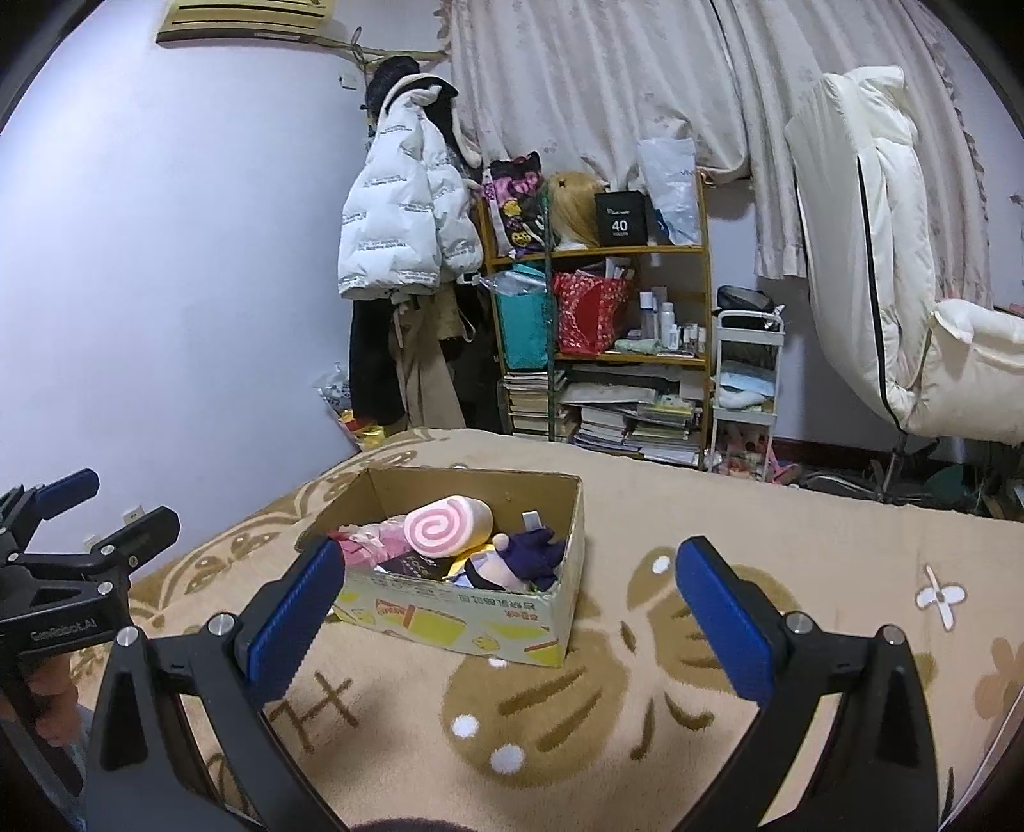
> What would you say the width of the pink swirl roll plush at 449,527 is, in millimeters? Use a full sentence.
The real width of the pink swirl roll plush at 449,527 is roughly 52 mm.
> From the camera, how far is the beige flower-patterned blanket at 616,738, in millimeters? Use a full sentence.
The photo places the beige flower-patterned blanket at 616,738 at a depth of 221 mm.
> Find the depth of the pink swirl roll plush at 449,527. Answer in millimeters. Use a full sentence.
Relative to the camera, the pink swirl roll plush at 449,527 sits at a depth of 358 mm.
